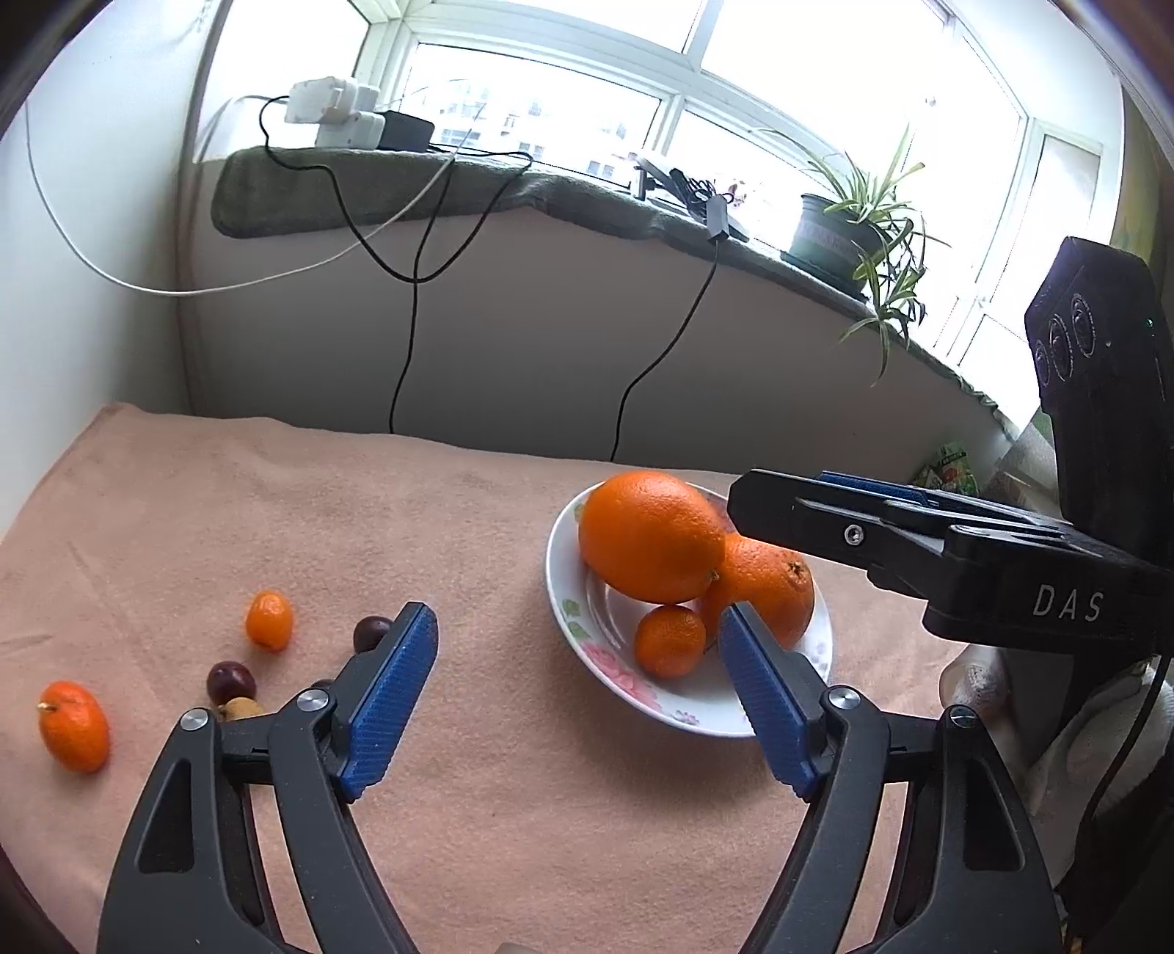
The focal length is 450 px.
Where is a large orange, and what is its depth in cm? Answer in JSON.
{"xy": [650, 534], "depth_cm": 20.1}
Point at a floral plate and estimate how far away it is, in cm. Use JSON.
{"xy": [596, 617], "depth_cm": 22.2}
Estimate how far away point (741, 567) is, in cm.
22.0
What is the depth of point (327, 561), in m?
0.210
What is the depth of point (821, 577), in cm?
32.3
